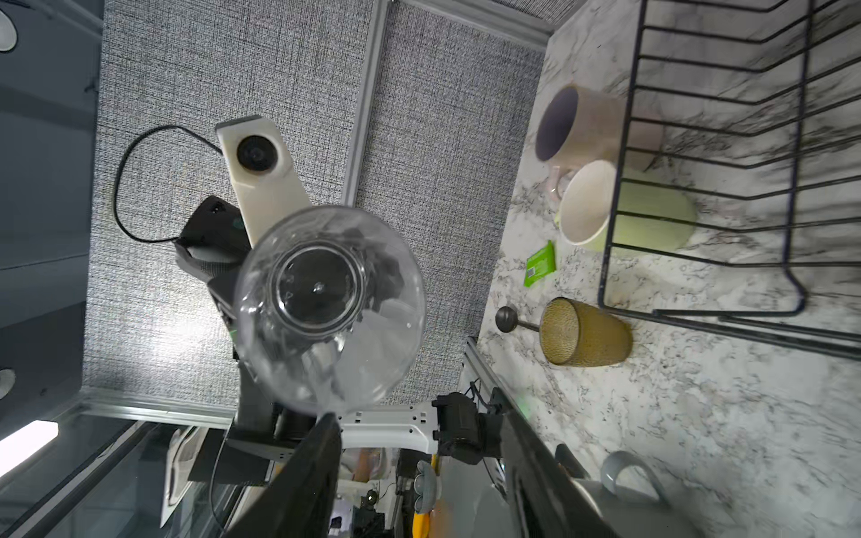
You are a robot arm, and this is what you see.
| the pale green mug range from camera | 34.3 centimetres. |
| side offset the amber tumbler | 17.9 centimetres right. |
| required lateral move for the pale green mug | Right. |
